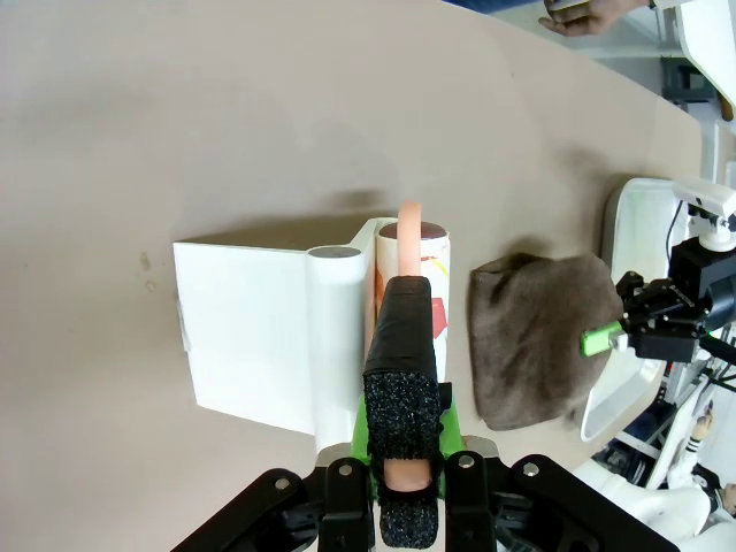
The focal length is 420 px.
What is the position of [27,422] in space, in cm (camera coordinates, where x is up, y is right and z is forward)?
(-8.6, -21.0, 18.4)

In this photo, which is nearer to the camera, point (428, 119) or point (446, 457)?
point (446, 457)

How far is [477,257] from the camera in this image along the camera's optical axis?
13.16 inches

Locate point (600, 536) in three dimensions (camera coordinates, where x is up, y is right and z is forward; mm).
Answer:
(-56, 51, 69)

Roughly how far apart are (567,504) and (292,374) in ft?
0.50

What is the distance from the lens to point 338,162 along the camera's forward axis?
0.825 ft

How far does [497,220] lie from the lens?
33.5cm

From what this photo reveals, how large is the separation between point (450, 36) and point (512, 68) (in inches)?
2.79

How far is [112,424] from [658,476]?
2307mm

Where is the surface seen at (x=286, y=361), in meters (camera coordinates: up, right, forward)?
(-0.040, -0.041, 0.207)

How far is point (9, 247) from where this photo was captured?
16.4cm

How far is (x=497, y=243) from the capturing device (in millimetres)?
342

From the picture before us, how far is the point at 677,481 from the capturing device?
5.754 ft

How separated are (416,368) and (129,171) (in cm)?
18.2

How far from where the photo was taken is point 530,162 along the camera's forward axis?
341 millimetres

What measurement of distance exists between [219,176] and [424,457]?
0.18 m

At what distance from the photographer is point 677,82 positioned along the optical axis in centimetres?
223.6

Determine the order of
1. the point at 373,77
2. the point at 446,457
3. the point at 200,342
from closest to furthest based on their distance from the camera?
1. the point at 446,457
2. the point at 200,342
3. the point at 373,77

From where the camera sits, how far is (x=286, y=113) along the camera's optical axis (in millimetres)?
227

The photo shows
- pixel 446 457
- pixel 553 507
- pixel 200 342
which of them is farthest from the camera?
pixel 200 342

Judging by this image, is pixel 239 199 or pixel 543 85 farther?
pixel 543 85

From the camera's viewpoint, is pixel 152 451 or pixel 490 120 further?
pixel 490 120
